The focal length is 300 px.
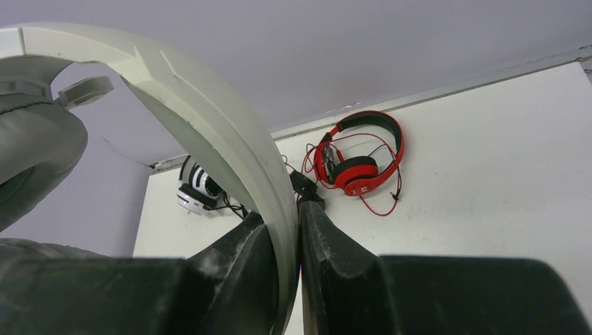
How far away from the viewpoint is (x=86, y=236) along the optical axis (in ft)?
2.612

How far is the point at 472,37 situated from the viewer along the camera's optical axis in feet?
1.766

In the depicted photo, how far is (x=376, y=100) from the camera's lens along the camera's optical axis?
697mm

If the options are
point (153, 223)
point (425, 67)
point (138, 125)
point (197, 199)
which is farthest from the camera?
point (153, 223)

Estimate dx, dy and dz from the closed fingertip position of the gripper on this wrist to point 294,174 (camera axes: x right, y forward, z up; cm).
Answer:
(0.6, 49.8, 0.3)

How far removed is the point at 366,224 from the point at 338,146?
189 mm

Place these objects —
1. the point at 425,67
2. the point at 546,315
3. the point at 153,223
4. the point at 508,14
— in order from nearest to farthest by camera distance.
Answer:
the point at 546,315
the point at 508,14
the point at 425,67
the point at 153,223

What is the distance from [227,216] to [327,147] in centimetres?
32.1

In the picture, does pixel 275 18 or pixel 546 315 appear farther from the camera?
pixel 275 18

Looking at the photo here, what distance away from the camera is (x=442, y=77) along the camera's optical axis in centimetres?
62.8

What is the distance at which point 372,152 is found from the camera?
0.649 meters

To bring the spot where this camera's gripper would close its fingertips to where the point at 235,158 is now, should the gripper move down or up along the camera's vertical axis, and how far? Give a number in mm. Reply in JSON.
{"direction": "up", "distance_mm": 21}

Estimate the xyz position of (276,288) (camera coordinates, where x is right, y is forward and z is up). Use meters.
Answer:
(-0.006, 0.103, -0.041)

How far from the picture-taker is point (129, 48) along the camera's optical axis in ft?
0.271

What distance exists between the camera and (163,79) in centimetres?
8.1

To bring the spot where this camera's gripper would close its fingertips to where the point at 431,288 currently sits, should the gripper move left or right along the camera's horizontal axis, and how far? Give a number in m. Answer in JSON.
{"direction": "right", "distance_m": 0.017}

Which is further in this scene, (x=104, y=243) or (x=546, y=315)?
(x=104, y=243)

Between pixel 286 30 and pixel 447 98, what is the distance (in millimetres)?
364

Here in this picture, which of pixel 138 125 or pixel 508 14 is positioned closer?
pixel 508 14

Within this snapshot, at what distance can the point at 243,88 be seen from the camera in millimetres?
660

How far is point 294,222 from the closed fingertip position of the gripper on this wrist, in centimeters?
4.0

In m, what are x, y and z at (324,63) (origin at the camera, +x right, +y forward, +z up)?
(0.061, 0.594, 0.204)

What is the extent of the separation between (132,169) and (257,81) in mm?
577

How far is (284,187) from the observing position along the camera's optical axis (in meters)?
0.107

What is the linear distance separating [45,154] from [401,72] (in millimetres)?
620

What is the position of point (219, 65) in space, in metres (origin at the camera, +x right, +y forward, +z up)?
(-0.146, 0.596, 0.201)

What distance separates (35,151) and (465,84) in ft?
2.317
